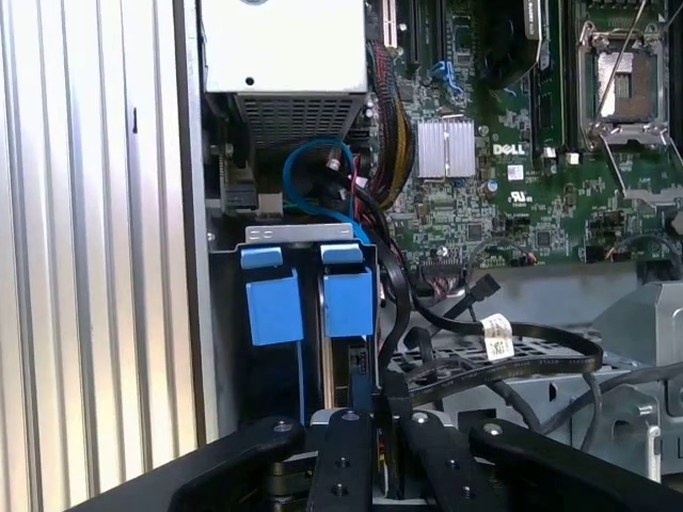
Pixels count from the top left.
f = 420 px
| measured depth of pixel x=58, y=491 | 309 mm |
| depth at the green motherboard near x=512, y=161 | 327 mm |
